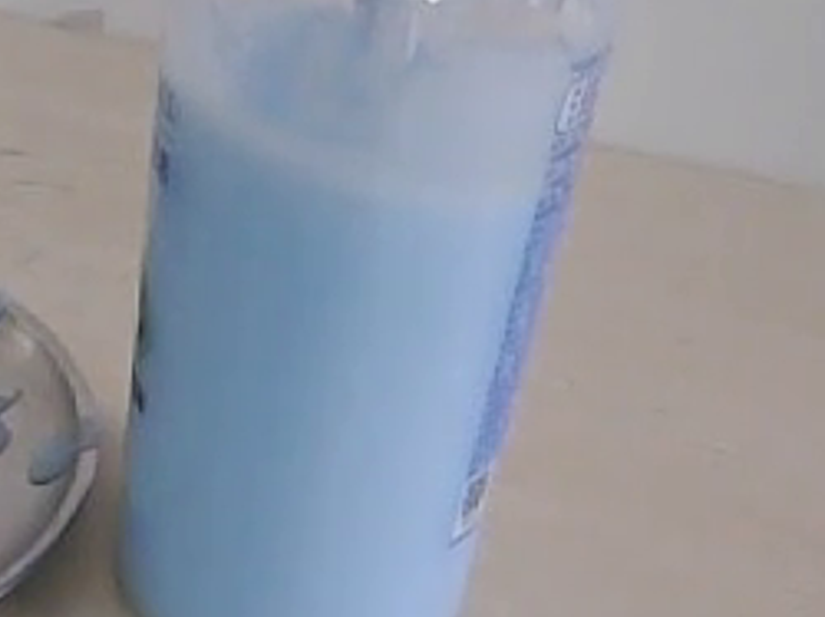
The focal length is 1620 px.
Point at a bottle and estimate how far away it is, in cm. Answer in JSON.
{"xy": [391, 31], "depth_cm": 27.6}
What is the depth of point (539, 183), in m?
0.308
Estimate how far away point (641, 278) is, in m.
0.572
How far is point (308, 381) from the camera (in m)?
0.327
